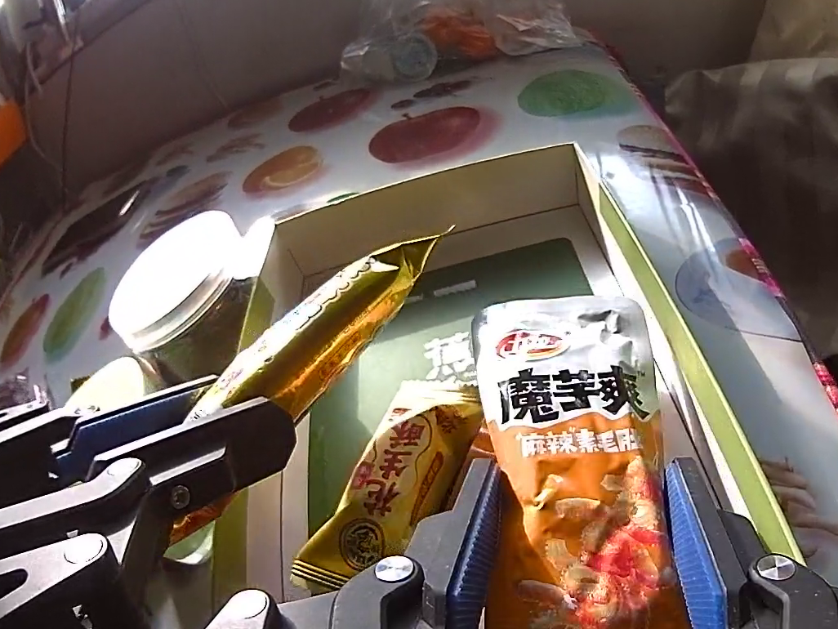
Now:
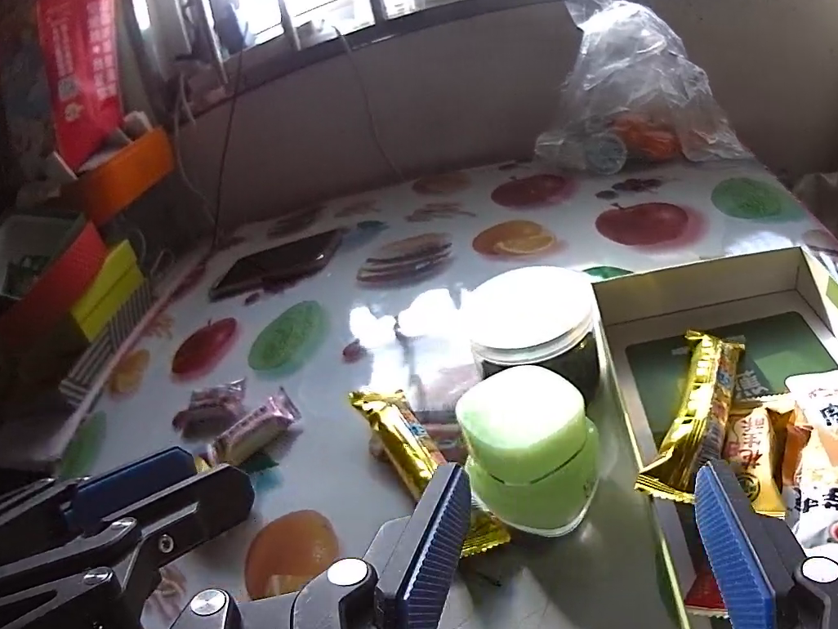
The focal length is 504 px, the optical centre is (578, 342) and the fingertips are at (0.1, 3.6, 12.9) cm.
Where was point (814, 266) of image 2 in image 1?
[588, 169]
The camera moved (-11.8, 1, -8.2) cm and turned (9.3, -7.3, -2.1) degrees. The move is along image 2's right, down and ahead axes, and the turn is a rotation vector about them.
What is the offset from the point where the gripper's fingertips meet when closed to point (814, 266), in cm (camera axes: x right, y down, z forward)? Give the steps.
Same point in image 1: (588, 169)
Lens distortion: too large to triangulate
Depth by eye ≈ 29.6 cm
Right of the camera ≈ 15.2 cm
Down from the camera ≈ -4.8 cm
Offset = (right, down, depth) - fingertips = (15.2, -4.8, 29.6) - (0.1, 3.6, 12.9) = (15.1, -8.4, 16.7) cm
Would the fingertips close on that exact spot? no
